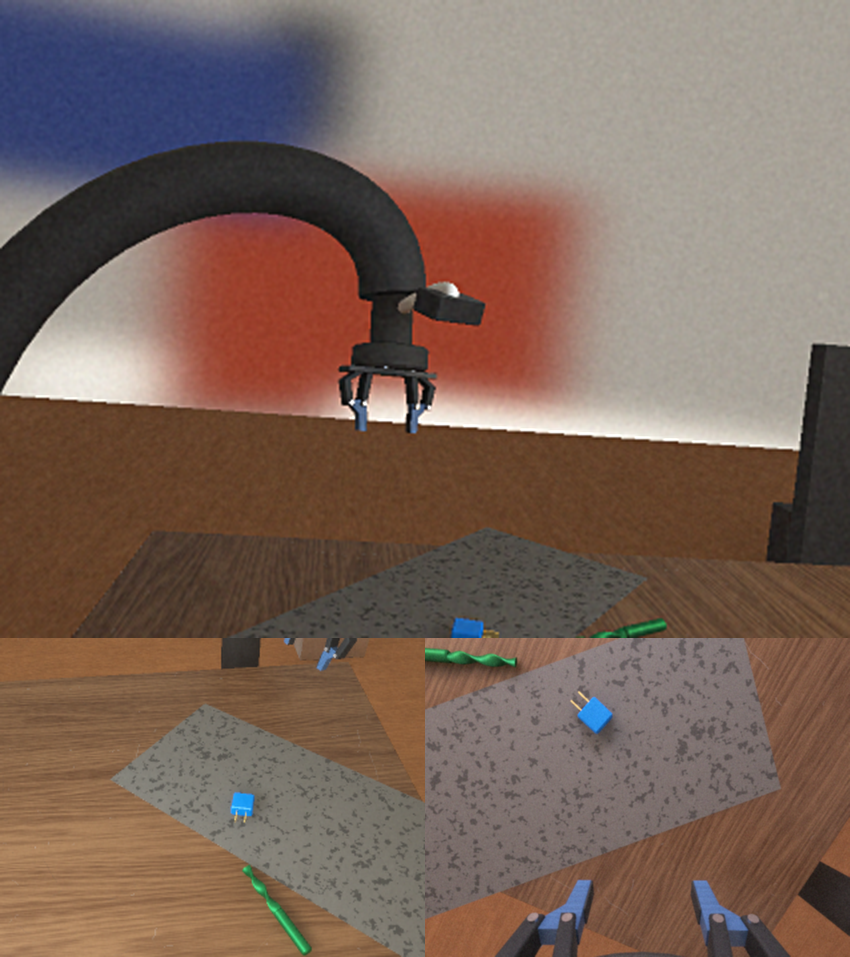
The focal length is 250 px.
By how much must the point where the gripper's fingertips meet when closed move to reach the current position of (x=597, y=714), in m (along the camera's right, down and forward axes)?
(-0.047, -0.142, 0.139)

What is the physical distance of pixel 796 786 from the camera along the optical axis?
0.324 m

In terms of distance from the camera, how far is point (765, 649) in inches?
11.49

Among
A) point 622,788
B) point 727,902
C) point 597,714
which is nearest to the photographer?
point 597,714

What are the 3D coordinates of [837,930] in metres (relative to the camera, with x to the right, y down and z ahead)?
(0.974, 0.650, 1.205)

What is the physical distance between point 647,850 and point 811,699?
280 millimetres

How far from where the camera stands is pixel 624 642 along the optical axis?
280 millimetres

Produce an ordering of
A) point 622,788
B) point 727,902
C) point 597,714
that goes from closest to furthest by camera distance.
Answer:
point 597,714 < point 622,788 < point 727,902

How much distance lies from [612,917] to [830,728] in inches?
14.88

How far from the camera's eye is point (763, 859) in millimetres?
339

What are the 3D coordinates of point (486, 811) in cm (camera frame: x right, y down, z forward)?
(-18.5, 1.8, 30.3)

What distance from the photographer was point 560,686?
283 millimetres

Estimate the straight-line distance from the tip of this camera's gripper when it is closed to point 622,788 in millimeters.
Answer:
184

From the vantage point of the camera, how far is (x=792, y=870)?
34.5 centimetres

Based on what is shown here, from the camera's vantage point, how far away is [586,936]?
44.18 inches

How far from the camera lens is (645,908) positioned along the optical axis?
0.341 metres

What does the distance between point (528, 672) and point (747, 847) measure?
34.7 cm

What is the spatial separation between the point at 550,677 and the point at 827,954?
1.678 m

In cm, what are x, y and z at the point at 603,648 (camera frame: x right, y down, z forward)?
(-3.9, -16.9, 27.9)

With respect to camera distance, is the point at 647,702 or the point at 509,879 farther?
the point at 509,879

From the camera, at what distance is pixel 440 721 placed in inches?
11.08

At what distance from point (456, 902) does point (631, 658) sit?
1.231ft

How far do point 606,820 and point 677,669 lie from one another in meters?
0.202

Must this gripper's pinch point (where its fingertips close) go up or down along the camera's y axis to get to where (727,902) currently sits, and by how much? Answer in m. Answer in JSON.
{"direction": "down", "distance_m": 0.098}

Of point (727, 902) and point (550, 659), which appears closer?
point (550, 659)

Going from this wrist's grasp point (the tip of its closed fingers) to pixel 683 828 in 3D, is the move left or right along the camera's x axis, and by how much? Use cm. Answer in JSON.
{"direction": "right", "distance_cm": 5.8}

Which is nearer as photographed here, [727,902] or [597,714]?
[597,714]
